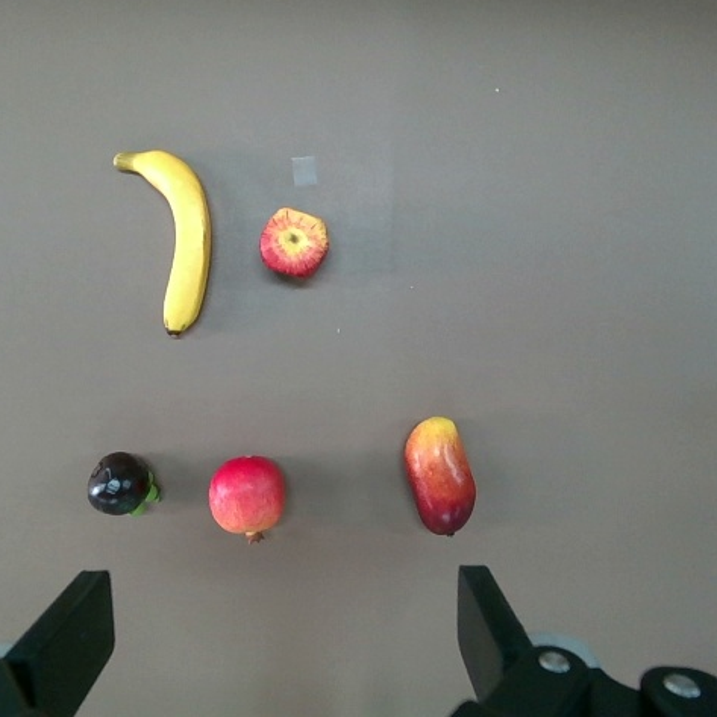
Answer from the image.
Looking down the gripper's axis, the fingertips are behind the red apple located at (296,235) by 40.4 cm.
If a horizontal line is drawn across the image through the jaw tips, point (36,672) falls below it.
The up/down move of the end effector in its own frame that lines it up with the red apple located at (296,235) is 14.4 cm up.
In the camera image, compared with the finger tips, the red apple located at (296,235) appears higher.
